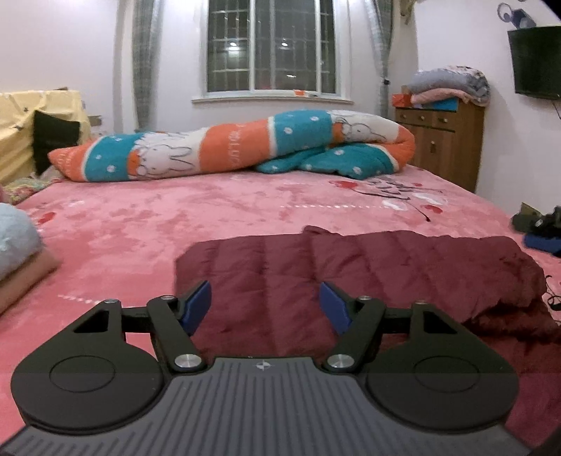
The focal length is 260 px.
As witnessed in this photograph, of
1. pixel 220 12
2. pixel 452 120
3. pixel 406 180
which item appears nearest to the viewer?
pixel 406 180

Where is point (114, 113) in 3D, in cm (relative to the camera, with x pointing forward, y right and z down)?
(185.6, -132.7, -94.8)

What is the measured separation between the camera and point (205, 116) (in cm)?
208.0

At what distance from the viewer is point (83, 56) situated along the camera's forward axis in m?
1.25

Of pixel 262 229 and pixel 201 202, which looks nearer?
pixel 262 229

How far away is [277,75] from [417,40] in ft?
4.63

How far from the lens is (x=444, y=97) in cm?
121.9

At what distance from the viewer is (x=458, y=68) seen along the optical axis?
1097 millimetres

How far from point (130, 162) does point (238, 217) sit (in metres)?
0.51

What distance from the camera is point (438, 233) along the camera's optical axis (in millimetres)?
401

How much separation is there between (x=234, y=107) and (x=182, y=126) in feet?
1.56

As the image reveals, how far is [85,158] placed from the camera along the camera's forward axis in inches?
30.88

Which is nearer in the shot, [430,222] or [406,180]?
[430,222]

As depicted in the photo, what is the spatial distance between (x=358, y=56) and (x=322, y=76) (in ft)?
1.33

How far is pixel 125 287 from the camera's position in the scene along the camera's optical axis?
295 millimetres

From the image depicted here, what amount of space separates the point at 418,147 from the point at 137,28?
248.7 centimetres

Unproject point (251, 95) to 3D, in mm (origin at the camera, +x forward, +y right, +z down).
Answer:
(2036, -127, -1071)

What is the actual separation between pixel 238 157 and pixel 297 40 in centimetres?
193.2

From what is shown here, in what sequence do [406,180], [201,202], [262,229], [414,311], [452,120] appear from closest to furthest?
1. [414,311]
2. [262,229]
3. [201,202]
4. [406,180]
5. [452,120]

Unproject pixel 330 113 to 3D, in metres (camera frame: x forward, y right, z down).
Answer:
(0.796, 0.212, -0.361)

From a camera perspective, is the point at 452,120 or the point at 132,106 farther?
the point at 132,106

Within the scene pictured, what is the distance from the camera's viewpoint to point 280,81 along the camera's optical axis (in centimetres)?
211.9

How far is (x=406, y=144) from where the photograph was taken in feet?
2.61
